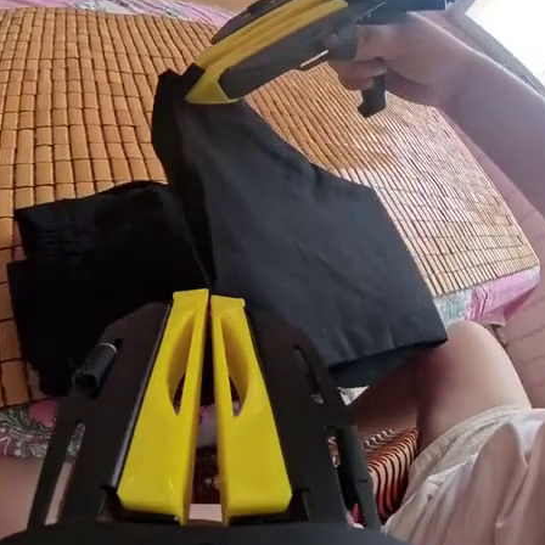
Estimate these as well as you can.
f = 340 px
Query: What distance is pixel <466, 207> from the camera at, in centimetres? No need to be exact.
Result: 101 centimetres
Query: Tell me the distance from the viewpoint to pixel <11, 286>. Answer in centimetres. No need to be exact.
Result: 27 centimetres
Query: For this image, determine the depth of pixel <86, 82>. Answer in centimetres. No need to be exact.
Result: 52 centimetres
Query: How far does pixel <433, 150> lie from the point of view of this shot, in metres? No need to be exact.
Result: 1.14 metres
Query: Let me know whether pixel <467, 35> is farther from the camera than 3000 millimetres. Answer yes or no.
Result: No
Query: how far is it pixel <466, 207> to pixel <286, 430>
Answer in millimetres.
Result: 1154 millimetres
